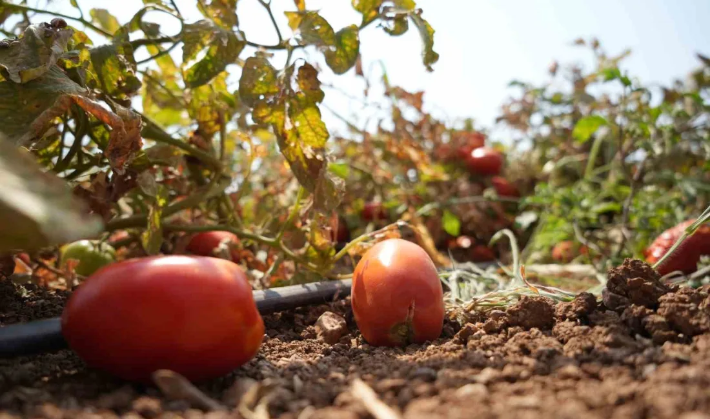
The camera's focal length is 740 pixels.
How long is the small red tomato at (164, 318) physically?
2.9 inches

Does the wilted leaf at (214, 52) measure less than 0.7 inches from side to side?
no

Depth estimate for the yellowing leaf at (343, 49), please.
15.3 inches

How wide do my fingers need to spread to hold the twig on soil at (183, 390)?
0.3 inches

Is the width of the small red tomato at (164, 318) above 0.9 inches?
yes

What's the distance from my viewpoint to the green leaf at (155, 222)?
15.0 inches

